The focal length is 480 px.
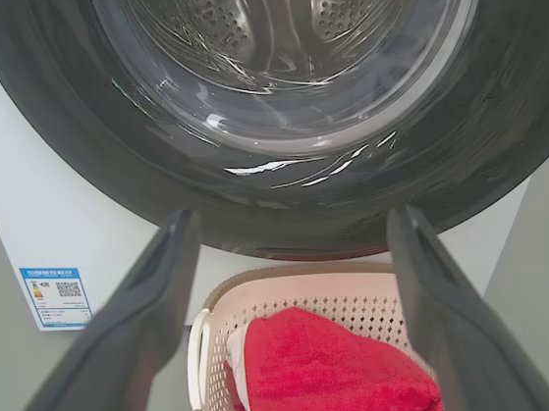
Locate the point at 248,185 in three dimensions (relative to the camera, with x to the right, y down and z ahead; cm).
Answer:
(-2.5, -1.9, 48.8)

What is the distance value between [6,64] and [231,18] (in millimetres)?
206

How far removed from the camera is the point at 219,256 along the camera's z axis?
0.585m

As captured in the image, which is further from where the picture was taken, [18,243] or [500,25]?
[18,243]

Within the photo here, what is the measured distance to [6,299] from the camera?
0.730 metres

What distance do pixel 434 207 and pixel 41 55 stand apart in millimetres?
380

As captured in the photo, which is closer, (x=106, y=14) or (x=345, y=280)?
(x=106, y=14)

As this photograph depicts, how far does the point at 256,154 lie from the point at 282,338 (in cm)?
22.8

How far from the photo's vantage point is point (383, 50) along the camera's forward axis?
1.511 feet

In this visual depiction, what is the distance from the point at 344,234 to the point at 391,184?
70mm

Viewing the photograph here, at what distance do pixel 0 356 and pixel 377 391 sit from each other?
1.641ft

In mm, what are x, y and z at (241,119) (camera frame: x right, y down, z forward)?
(-33, -89, 495)

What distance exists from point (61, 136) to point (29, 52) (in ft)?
0.264

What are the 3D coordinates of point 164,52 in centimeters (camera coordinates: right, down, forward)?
(-10.8, -15.1, 47.1)

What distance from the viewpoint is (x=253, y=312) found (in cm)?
60.0

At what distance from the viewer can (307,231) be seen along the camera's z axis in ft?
1.596

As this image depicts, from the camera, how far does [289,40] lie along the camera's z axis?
1.565 feet

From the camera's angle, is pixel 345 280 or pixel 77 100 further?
pixel 345 280

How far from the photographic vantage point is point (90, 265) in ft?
1.938

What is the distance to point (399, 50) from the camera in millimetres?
452

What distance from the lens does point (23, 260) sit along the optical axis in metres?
0.583
